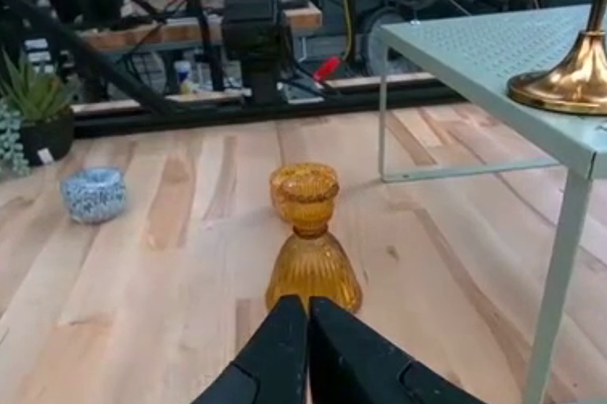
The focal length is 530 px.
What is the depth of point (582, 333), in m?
0.332
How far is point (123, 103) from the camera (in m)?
0.800
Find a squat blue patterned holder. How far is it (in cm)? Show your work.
Pixel: (94, 189)
Edge pixels: (61, 195), (124, 195)
Size in the image = 124 - 61 = 63 px
Real size ≈ 6.1 cm
Distance from the camera = focal length · real size / size in the image = 530 · 6.1 / 63 = 51.3 cm
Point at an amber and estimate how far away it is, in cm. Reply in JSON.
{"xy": [311, 272], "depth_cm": 36.9}
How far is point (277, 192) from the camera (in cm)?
34.6
